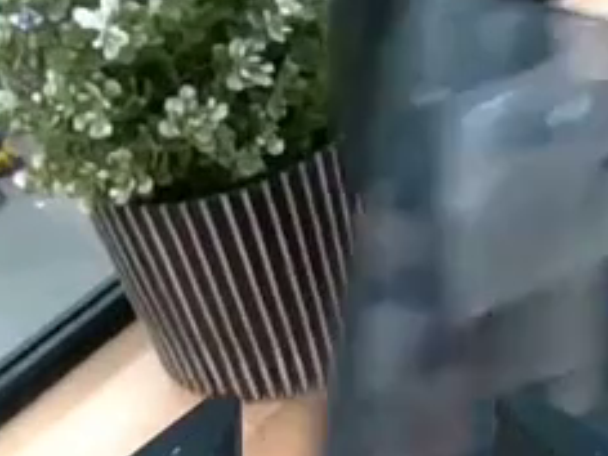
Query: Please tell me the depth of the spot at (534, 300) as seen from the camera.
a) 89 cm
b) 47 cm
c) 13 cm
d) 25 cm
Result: c
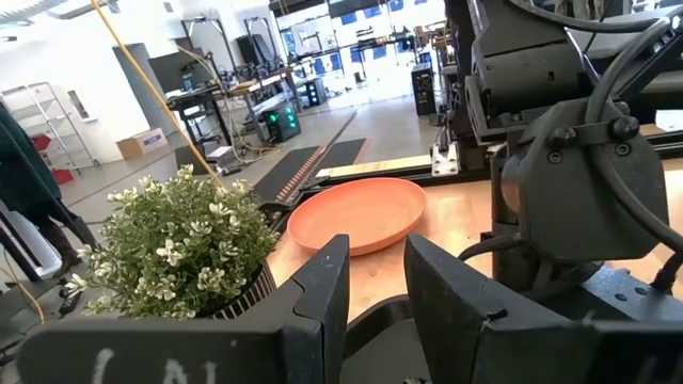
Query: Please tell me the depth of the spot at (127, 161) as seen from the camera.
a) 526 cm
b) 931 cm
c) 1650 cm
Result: a
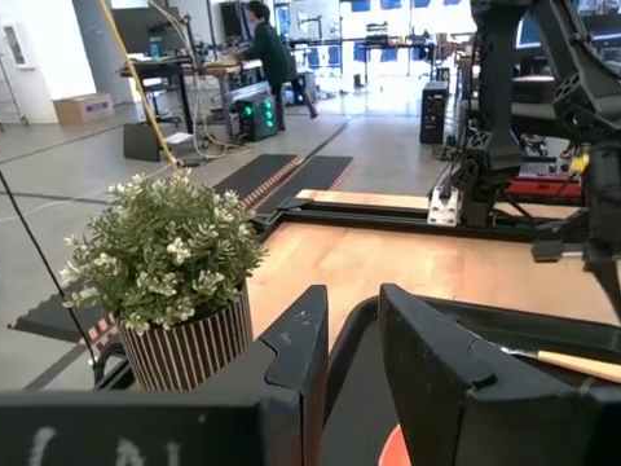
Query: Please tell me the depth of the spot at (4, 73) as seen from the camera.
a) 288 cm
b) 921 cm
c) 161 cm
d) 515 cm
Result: d
